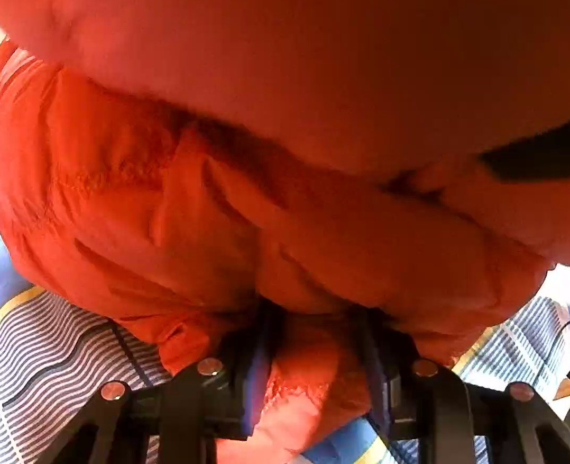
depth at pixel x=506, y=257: 0.068 meters
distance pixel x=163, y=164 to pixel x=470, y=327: 0.095 meters
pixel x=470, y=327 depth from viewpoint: 0.083 meters
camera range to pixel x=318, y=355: 0.103 meters
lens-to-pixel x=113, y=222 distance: 0.072 meters
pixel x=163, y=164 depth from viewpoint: 0.072 meters
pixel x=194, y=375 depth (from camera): 0.076 meters
